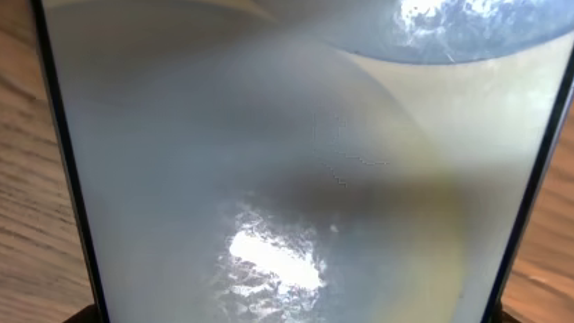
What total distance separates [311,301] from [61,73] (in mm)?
58

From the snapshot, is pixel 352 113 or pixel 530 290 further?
pixel 530 290

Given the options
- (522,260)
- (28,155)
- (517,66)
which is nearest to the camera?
(517,66)

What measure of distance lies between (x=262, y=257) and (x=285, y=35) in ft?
0.128

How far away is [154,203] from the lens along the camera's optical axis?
3.03 inches

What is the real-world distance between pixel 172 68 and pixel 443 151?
4.4 centimetres

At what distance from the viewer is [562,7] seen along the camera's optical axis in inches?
2.36

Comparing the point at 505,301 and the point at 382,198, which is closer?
the point at 382,198

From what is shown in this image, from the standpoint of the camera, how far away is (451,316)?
0.086m

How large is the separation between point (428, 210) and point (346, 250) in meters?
0.016

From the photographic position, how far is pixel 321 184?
0.075 metres

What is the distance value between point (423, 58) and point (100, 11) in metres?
0.046

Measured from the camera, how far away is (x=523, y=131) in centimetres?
6.8

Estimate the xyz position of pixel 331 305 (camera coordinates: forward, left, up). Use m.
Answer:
(0.085, -0.009, -0.028)

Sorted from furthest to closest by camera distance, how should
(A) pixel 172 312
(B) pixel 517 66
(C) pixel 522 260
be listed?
(C) pixel 522 260 → (A) pixel 172 312 → (B) pixel 517 66

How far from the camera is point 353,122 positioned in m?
0.070

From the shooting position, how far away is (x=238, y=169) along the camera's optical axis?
2.92 inches

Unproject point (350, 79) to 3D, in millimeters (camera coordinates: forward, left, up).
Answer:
(67, -10, 12)

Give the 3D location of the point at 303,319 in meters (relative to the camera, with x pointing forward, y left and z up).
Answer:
(0.087, -0.003, -0.031)

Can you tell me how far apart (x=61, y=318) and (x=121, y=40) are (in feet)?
0.382

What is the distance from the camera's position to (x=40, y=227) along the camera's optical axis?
128 millimetres

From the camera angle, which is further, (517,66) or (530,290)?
(530,290)

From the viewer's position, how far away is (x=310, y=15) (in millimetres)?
64
